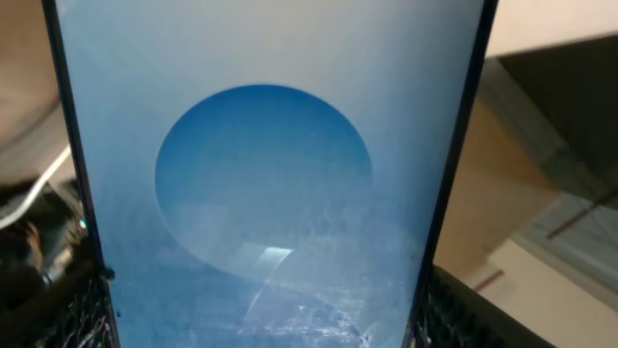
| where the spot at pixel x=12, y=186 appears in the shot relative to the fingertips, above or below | above |
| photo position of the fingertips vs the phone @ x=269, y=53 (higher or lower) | lower |
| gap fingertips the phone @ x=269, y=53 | 57 millimetres |
